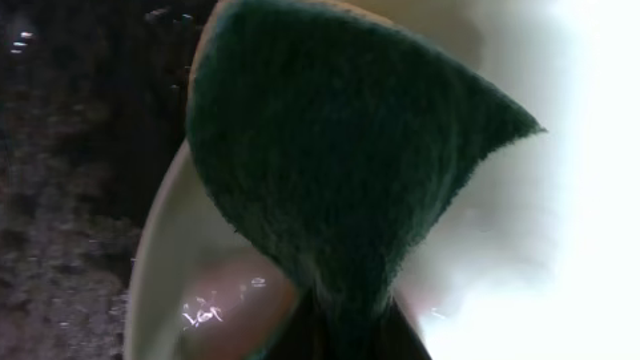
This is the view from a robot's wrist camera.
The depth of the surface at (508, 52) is 0.103 meters.
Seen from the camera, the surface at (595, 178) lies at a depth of 0.110 meters.
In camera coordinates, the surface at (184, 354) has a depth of 0.110 meters.
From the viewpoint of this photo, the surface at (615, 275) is 0.116 meters away.
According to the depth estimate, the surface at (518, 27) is 0.101 meters from the camera.
